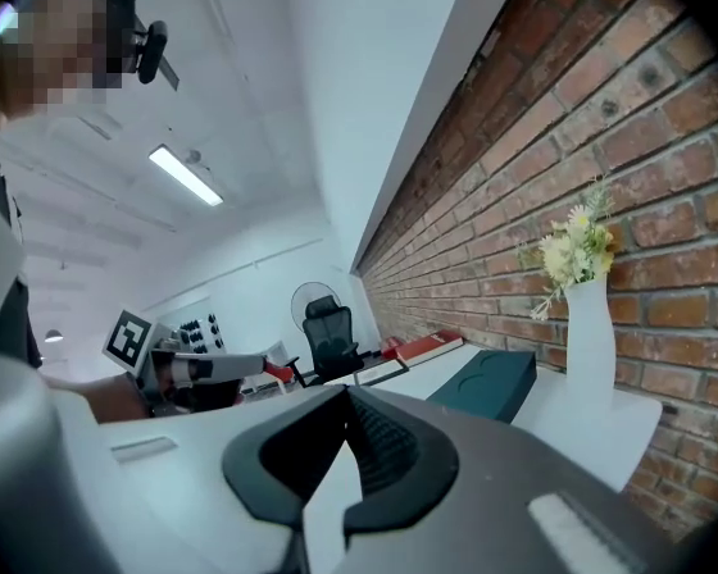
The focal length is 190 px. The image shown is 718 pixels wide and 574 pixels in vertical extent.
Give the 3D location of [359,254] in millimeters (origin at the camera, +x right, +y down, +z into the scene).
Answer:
(8, -326, 1907)

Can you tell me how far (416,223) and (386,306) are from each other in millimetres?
1211

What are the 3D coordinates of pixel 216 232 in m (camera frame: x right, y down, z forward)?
(-2.641, -1.033, 3.009)

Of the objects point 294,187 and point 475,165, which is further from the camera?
point 294,187

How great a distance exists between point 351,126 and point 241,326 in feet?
10.907

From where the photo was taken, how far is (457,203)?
1.768 feet

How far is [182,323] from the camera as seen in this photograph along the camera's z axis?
2.982 m

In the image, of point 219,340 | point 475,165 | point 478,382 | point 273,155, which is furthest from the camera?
point 219,340

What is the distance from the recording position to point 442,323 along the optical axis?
87.3 cm

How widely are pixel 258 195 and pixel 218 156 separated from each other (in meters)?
1.106

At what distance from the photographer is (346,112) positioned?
681 millimetres

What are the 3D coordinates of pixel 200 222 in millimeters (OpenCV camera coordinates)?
(-3048, -1282, 2988)

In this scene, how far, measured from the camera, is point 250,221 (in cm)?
306.7

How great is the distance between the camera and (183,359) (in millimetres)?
156

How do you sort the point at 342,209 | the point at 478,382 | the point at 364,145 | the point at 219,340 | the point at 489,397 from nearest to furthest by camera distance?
the point at 489,397 < the point at 478,382 < the point at 364,145 < the point at 342,209 < the point at 219,340

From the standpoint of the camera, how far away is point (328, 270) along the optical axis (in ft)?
10.220

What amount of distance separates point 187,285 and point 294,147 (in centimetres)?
311.9

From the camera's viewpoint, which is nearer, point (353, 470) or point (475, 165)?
point (353, 470)

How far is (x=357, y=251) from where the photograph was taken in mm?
1746

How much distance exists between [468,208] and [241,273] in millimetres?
3443

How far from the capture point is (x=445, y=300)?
0.795 metres

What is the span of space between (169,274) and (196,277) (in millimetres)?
759

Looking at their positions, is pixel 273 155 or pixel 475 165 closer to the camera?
pixel 475 165
